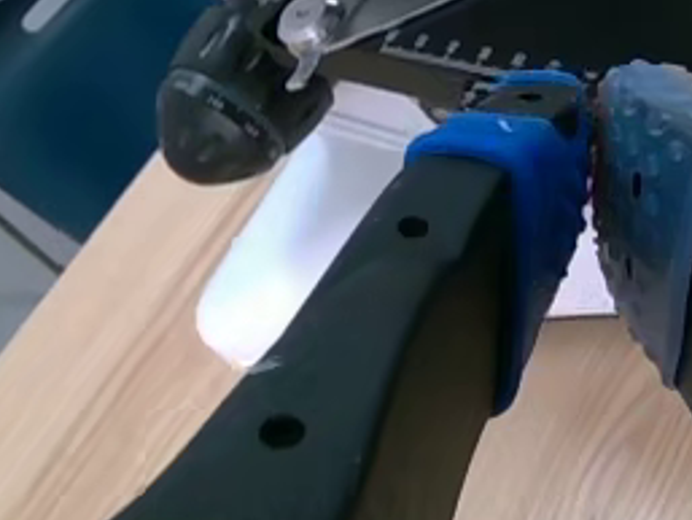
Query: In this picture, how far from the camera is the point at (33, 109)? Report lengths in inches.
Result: Estimated at 49.0 inches.
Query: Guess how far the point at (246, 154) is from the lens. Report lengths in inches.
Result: Approximately 14.0 inches.
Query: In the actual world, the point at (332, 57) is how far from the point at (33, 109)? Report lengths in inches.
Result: Straight line: 40.8 inches.
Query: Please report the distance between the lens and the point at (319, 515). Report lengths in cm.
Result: It's about 6.7 centimeters away.
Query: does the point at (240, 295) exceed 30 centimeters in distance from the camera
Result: Yes
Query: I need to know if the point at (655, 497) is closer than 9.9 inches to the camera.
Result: No
